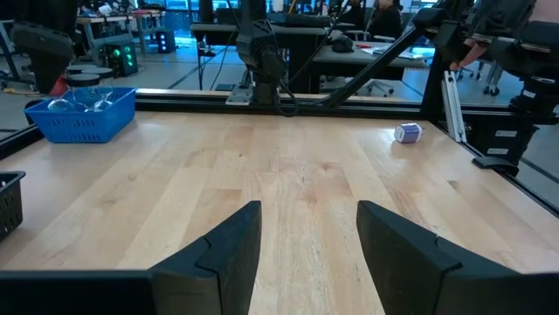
I want the one farther from the camera, the surface at (493, 222) or the surface at (14, 255). Tell me briefly.
the surface at (493, 222)
Checking: how far is the surface at (275, 133) from my camera right now, in inches? Tell me briefly.
Around 20.3 inches.
need distance the surface at (25, 75) to the surface at (365, 73)
In inches, please. Tell me briefly.
Best guess: 167.6 inches.
